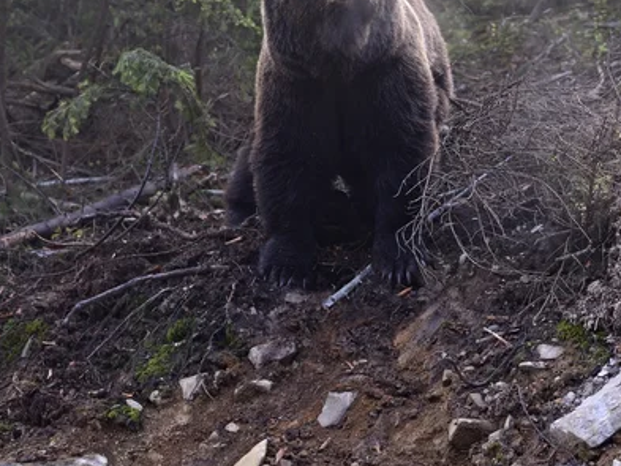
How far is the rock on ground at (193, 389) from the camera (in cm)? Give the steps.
Endpoints: (191, 375), (191, 400)
True span: about 13.0 cm
Apparent span = 400 - 375 = 25 px
Focal length: about 1060 px
Distance from the camera = focal length * true span / apparent span = 1060 * 13.0 / 25 = 551.2 cm
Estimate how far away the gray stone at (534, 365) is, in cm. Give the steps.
Endpoints: (518, 366), (548, 366)
True span: about 12.7 cm
Apparent span = 548 - 518 = 30 px
Distance from the camera = focal length * true span / apparent span = 1060 * 12.7 / 30 = 448.7 cm
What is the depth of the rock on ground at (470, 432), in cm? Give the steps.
Endpoints: (447, 431), (493, 431)
True span: about 18.6 cm
Apparent span = 493 - 447 = 46 px
Distance from the camera = focal length * true span / apparent span = 1060 * 18.6 / 46 = 428.6 cm
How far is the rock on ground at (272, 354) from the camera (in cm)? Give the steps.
Endpoints: (248, 360), (296, 345)
True span: about 25.8 cm
Apparent span = sqrt((296 - 248)^2 + (360 - 345)^2) = 50 px
Distance from the camera = focal length * true span / apparent span = 1060 * 25.8 / 50 = 547.0 cm
